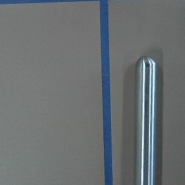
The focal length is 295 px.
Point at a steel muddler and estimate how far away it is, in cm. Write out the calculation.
Location: (145, 134)
Edges: (135, 146), (156, 146)
Span in the image = 156 - 135 = 21 px
True span ≈ 2.5 cm
Distance = focal length × true span / span in the image = 295 × 2.5 / 21 = 35.1 cm
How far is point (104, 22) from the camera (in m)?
0.35
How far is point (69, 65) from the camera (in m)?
0.36
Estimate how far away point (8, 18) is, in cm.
35.2
